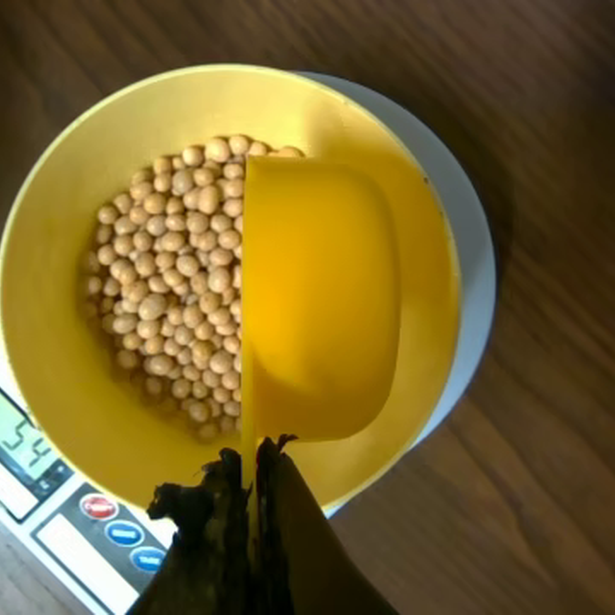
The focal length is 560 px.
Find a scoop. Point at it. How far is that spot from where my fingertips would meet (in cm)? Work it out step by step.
Where the fingertips would meet: at (232, 508), depth ≈ 9.5 cm
Scoop: at (320, 250), depth ≈ 10.3 cm
Ahead = object depth - fingertip depth = 10.3 - 9.5 = 0.8 cm
Right of the fingertips ≈ 1.6 cm
Down from the fingertips ≈ -4.5 cm
Straight-line distance = √(ahead² + right² + down²) = √(0.8² + 1.6² + (-4.5)²) = 4.8 cm
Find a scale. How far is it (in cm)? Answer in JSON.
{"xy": [93, 538], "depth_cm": 21.8}
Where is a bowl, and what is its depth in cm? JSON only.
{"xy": [195, 103], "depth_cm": 15.0}
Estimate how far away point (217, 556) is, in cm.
6.7
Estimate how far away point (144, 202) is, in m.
0.170
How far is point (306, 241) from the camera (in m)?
0.103
